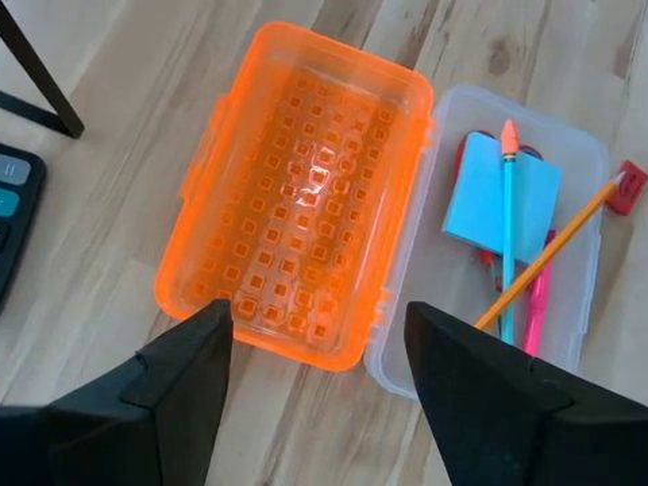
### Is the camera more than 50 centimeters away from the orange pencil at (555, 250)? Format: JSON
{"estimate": false}

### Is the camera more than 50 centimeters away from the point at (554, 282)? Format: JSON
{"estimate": false}

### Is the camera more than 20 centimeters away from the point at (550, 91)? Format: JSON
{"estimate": true}

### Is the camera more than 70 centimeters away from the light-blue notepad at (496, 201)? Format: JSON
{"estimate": false}

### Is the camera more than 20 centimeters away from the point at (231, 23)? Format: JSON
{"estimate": true}

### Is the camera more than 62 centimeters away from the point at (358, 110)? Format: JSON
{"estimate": false}

